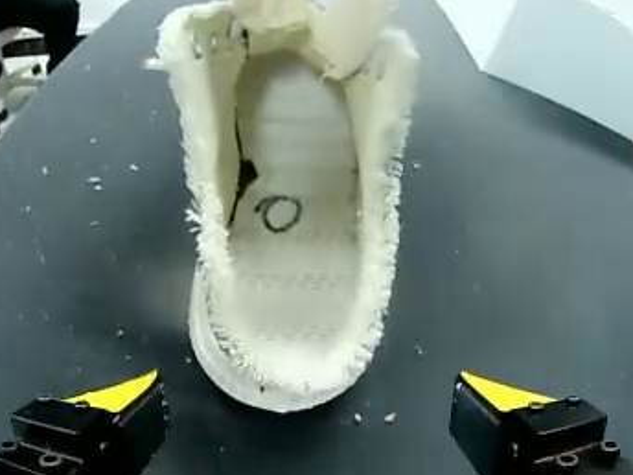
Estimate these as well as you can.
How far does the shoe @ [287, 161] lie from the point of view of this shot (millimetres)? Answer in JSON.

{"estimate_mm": 207}

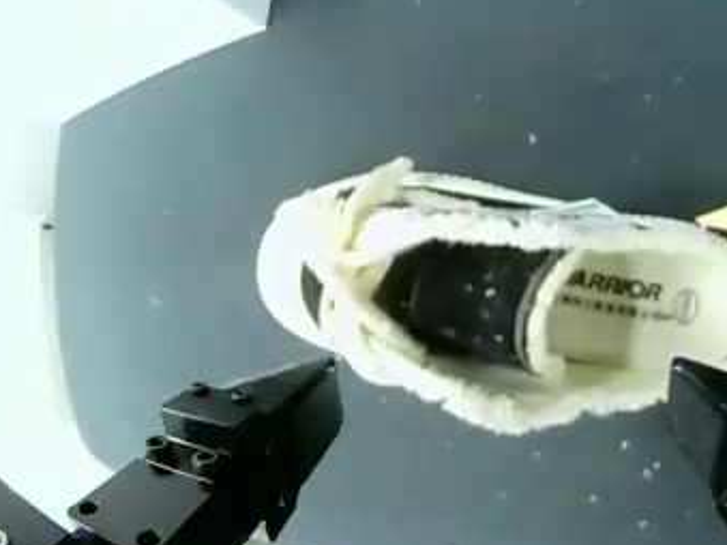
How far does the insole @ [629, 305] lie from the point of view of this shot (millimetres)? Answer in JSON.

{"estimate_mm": 184}

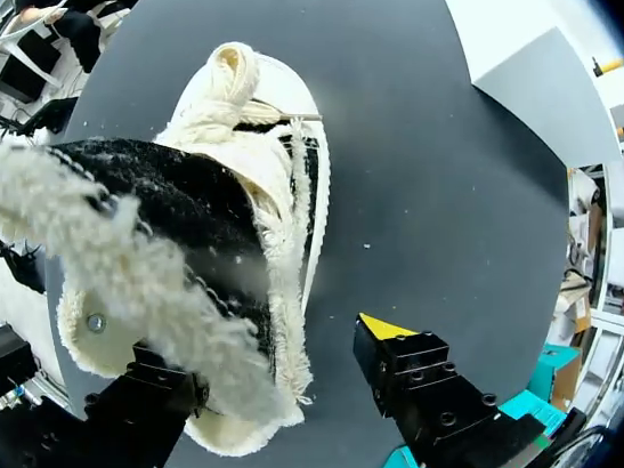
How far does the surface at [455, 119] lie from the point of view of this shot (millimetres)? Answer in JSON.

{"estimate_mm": 178}

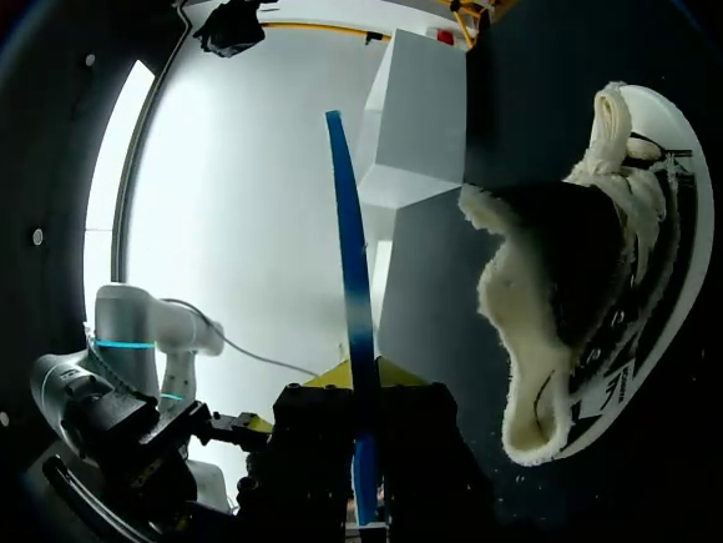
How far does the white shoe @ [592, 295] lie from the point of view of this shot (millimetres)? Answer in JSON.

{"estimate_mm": 65}

